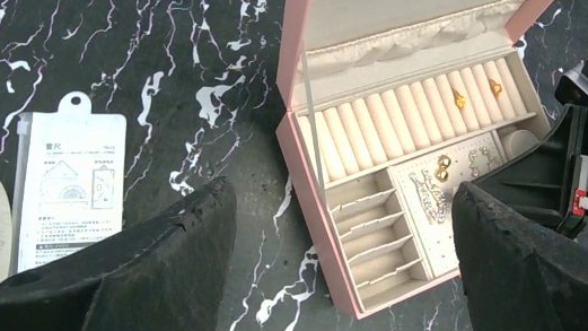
Is 22 centimeters forward too far, in the sense that the gripper's fingertips would go past the white tag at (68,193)? Yes or no?
Yes.
Should the gripper move right or left so that it ends up farther from the white tag?
right
